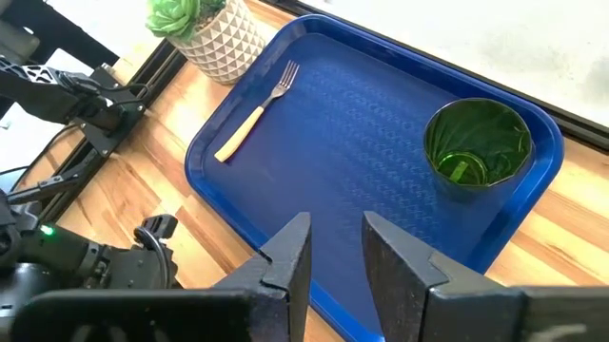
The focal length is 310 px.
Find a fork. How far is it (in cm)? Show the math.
Location: (225, 152)
Opposite edges: (220, 160), (297, 64)
Size in pixels = sqrt((297 - 220)^2 + (160 - 64)^2) = 123 px
Physical size: about 20.7 cm
Depth = focal length * physical size / size in pixels = 310 * 20.7 / 123 = 52.2 cm
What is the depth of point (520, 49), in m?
0.408
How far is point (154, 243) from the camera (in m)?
0.340
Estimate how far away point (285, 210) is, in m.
0.452
